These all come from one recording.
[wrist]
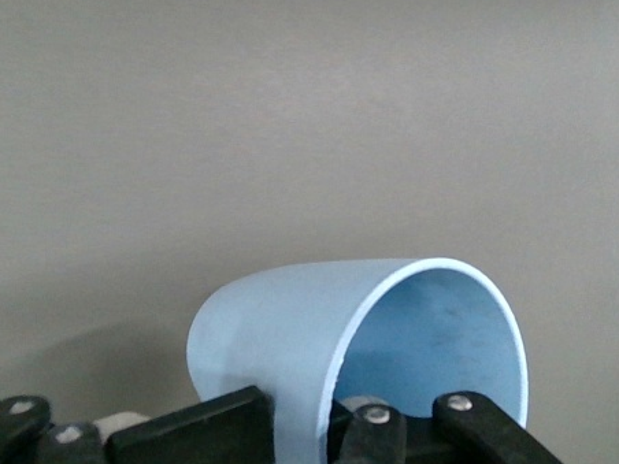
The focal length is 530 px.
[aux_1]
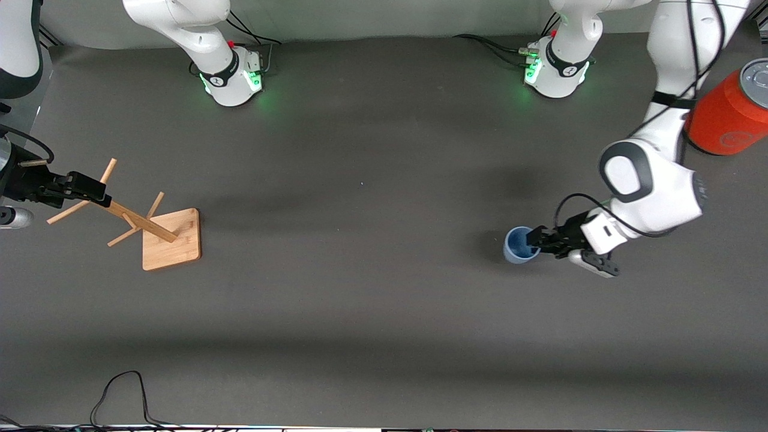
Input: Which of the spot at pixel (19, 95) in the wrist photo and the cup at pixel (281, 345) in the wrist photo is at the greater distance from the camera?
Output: The spot at pixel (19, 95) in the wrist photo
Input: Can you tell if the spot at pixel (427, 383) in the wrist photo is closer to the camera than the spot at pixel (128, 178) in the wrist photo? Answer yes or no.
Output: Yes
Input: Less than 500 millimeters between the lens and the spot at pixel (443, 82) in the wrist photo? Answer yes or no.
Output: Yes
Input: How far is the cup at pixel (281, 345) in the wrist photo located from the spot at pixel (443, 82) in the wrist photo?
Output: About 286 millimeters
